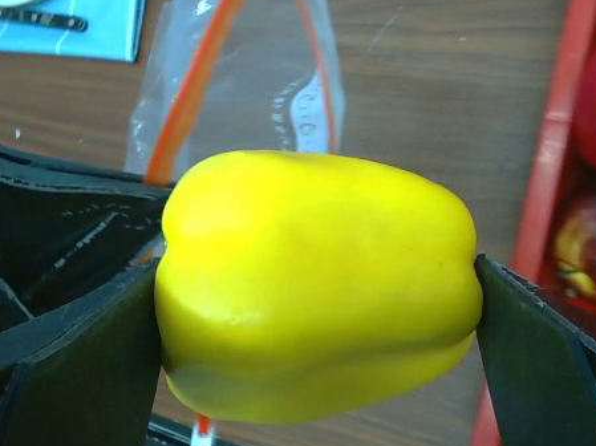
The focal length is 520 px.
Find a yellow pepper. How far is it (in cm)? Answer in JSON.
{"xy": [319, 292], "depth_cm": 11.4}
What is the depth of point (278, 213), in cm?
11.8
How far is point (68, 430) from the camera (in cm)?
8.7
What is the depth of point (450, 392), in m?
0.36
